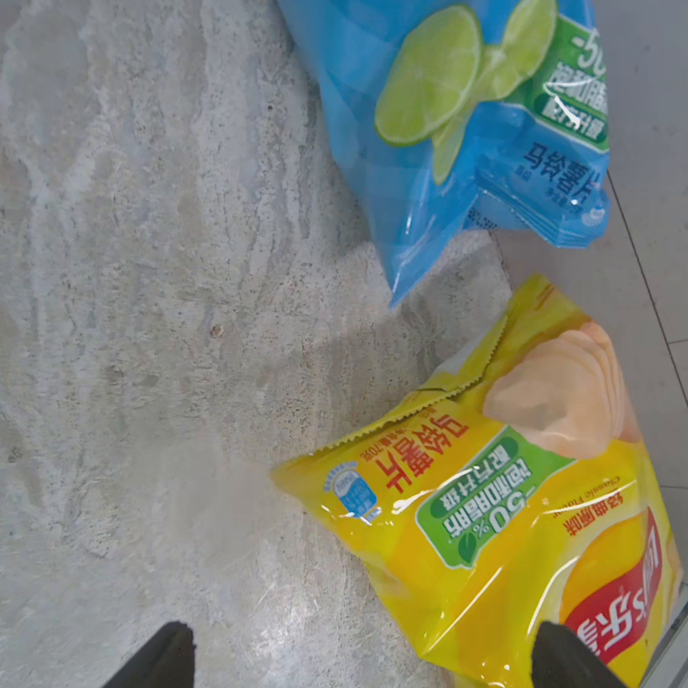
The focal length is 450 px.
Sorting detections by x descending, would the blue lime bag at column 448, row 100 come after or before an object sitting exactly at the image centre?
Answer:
Before.
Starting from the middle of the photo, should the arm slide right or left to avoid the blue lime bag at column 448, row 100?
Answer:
Left.
